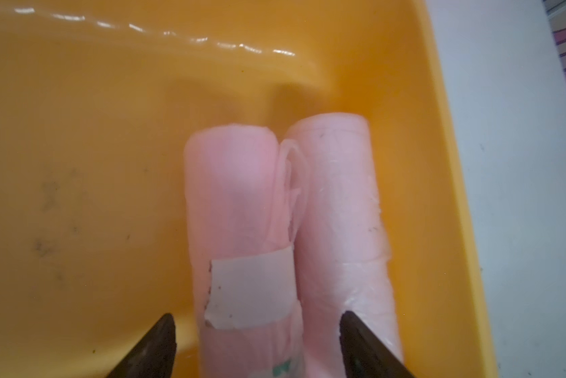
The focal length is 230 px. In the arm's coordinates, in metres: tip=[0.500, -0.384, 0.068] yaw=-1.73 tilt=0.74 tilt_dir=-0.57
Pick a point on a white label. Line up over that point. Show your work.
White label: pixel (252, 289)
Spot straight below the gripper: (255, 326)
Gap right in the image ≈ -0.006 m
Gap up in the image ≈ 0.016 m
Image right, in the arm's axes = (cos(yaw), sin(yaw)) = (cos(-1.73), sin(-1.73)) = (-0.159, -0.987)
Image up, in the arm's axes = (-sin(yaw), cos(yaw)) = (0.987, -0.159)
Move = gap right × image right + gap up × image up = -0.006 × (-0.159, -0.987) + 0.016 × (0.987, -0.159) = (0.017, 0.003) m
Target = tip + move = (0.500, -0.384) + (0.017, 0.003) = (0.517, -0.381) m
Distance to move = √(0.017² + 0.003²) = 0.017 m
Already lined up (within 0.02 m)? 0.017 < 0.02, so yes
